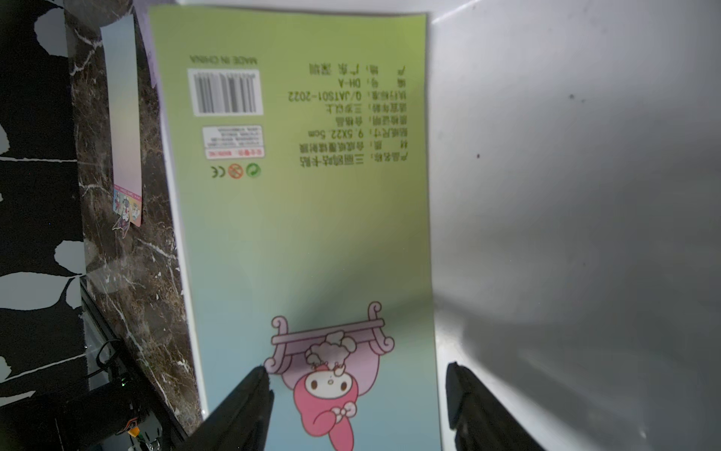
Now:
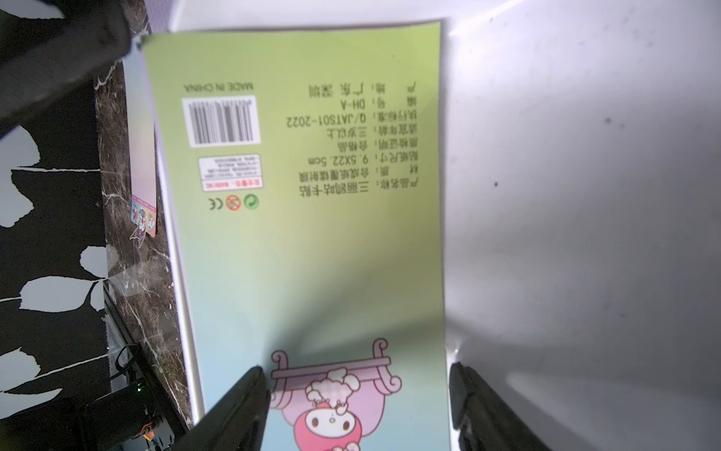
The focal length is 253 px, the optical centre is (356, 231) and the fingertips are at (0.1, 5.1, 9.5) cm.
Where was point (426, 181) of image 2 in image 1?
[414, 155]
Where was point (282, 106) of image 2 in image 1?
[285, 81]
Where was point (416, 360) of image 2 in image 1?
[409, 325]
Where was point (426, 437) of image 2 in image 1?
[419, 394]
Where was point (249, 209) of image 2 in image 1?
[251, 177]
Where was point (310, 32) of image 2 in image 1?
[311, 13]
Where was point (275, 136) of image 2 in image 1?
[277, 109]
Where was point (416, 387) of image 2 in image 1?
[409, 349]
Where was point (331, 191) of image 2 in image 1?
[330, 162]
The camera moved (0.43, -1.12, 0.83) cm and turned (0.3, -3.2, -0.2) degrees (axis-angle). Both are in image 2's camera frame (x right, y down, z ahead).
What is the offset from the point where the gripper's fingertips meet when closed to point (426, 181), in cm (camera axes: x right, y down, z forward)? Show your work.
Same point in image 1: (414, 155)
Lens distortion: small
Without the rotation = (414, 155) rotated by (-0.3, 3.2, 0.2) degrees = (429, 156)
Shift in y = 156 - 181 = -25 px
Pixels from centre = 156 - 231 = -75 px
Depth = (focal length * move down - pixels from centre * move ahead) / shift = (253 * (-1.12) - (-75) * 0.83) / (-25) = (-283.36 - (-62.25)) / (-25) = -221.11 / (-25) = 8.8 cm
Right of the camera: about 2.4 cm
Down from the camera: about -1.6 cm
Offset = (right, down, depth) - fingertips = (2.4, -1.6, 8.8) - (0.1, 5.1, 9.5) = (2.3, -6.7, -0.7) cm
Is that point where the fingertips would close? no
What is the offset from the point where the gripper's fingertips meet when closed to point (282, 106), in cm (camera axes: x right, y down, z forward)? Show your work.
Same point in image 1: (285, 81)
Lens distortion: small
Without the rotation = (285, 81) rotated by (-0.3, 3.2, 0.2) degrees = (301, 85)
Shift in y = 85 - 106 = -21 px
Pixels from centre = 85 - 231 = -146 px
Depth = (focal length * move down - pixels from centre * move ahead) / shift = (253 * (-1.12) - (-146) * 0.83) / (-21) = (-283.36 - (-121.18)) / (-21) = -162.18 / (-21) = 7.7 cm
Right of the camera: about -2.3 cm
Down from the camera: about -3.6 cm
Offset = (right, down, depth) - fingertips = (-2.3, -3.6, 7.7) - (0.1, 5.1, 9.5) = (-2.4, -8.7, -1.8) cm
Is that point where the fingertips would close? no
